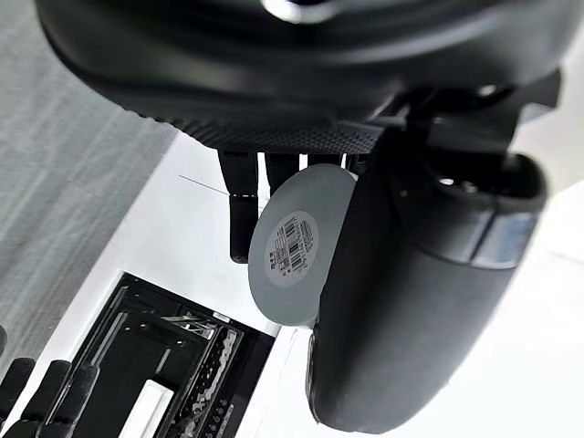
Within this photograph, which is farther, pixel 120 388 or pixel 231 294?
pixel 231 294

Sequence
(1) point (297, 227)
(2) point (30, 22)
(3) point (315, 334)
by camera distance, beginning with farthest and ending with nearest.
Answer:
(2) point (30, 22) > (1) point (297, 227) > (3) point (315, 334)

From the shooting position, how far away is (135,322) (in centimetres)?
62.5

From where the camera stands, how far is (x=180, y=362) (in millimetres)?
597

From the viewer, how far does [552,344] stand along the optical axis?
923mm

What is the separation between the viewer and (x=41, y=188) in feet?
2.427

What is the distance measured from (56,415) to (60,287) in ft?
3.250

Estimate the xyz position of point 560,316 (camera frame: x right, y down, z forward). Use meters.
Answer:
(0.885, 0.289, 0.942)

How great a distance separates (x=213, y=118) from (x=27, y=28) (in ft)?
2.943

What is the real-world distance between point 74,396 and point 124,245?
3.202 ft

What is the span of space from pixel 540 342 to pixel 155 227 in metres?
1.425

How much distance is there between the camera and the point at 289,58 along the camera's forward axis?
0.041 meters

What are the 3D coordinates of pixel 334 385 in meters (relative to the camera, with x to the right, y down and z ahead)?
(0.006, 0.034, 0.060)

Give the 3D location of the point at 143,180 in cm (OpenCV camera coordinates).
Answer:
(-64.1, -20.9, 107.9)

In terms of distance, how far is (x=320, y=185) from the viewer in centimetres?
10.6

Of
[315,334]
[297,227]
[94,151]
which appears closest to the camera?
[315,334]

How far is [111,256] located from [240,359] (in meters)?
0.609

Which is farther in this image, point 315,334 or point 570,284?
point 570,284

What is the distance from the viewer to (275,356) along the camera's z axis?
86.1cm

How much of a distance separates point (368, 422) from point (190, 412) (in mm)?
1018

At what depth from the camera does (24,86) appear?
2.010ft

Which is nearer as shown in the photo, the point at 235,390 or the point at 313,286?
the point at 313,286

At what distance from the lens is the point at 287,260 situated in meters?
0.105
